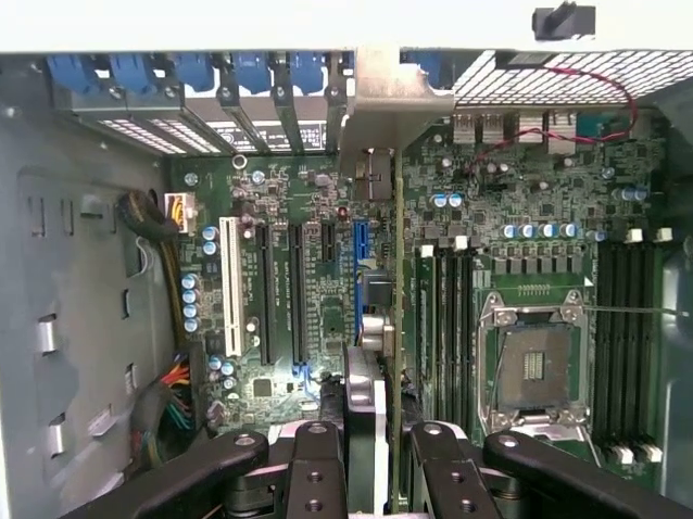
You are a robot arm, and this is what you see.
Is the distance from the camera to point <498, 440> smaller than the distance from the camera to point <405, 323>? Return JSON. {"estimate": true}
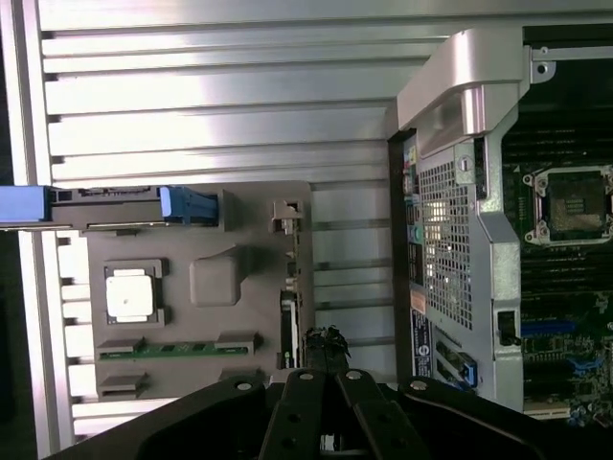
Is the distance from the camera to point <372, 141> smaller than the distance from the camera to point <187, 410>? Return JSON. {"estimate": false}
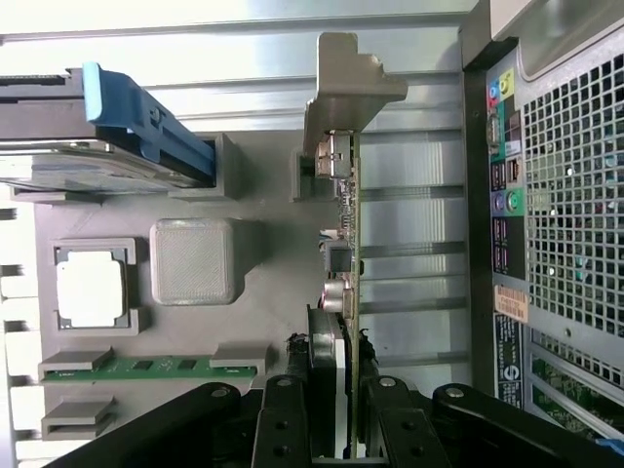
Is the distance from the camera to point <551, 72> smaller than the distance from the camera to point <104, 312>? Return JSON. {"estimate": true}
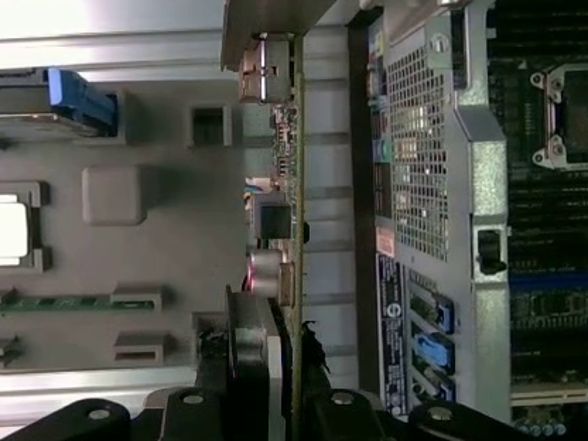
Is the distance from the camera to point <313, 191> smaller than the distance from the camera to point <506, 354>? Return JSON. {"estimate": false}
